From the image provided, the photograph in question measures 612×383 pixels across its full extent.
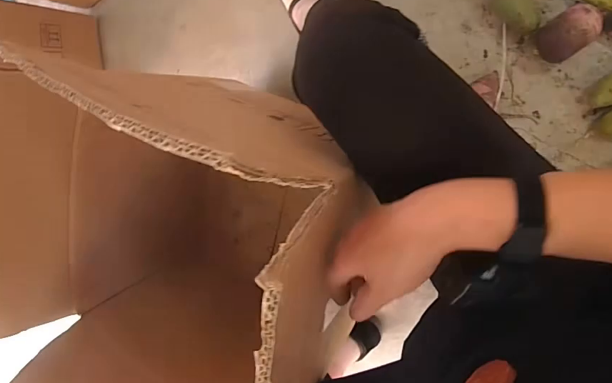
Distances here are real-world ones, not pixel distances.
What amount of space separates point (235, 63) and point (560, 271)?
2.390 ft

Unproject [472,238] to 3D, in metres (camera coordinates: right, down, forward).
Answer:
(0.103, 0.031, 0.262)

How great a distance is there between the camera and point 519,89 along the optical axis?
0.64 metres

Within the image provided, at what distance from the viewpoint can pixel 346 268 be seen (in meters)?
0.32

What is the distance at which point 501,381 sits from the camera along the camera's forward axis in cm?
22.8

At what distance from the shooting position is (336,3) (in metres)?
0.37

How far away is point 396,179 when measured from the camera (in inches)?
15.16

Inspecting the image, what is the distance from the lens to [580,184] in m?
0.23

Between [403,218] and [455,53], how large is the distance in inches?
19.54

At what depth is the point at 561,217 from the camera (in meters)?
0.24

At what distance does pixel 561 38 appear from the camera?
1.852 feet

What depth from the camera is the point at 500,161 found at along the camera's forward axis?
0.37 metres

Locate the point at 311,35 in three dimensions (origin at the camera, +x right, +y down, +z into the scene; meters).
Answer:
(0.000, -0.135, 0.372)

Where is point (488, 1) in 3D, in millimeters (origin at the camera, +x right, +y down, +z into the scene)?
(288, -316, 632)
